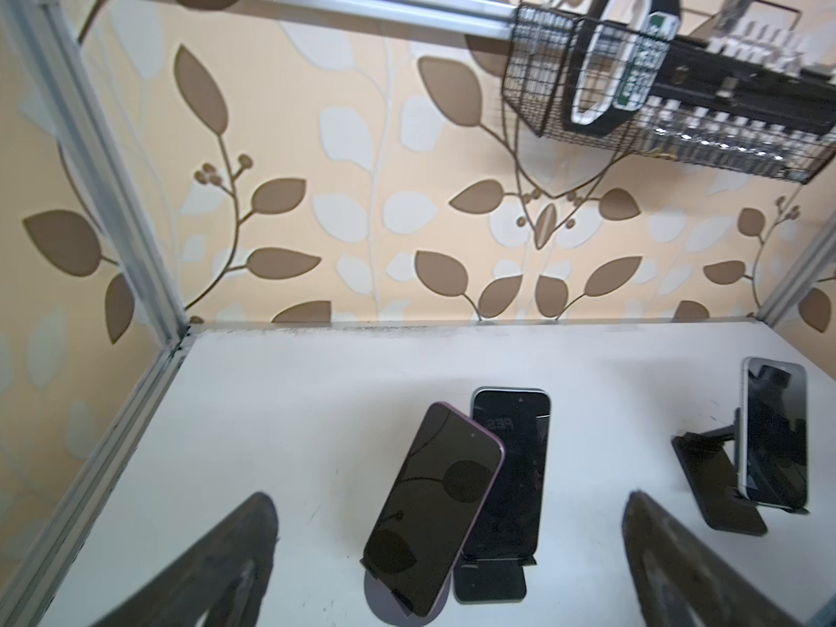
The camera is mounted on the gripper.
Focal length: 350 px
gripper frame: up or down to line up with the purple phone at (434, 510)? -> Down
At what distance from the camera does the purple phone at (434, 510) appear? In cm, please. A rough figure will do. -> 28 centimetres
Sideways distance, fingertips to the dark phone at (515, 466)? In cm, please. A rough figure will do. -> 6 centimetres to the right
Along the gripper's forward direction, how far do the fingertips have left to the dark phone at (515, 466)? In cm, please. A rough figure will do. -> 15 centimetres
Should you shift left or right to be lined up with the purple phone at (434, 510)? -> Left
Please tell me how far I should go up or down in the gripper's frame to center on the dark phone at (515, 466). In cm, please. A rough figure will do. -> 17 centimetres down
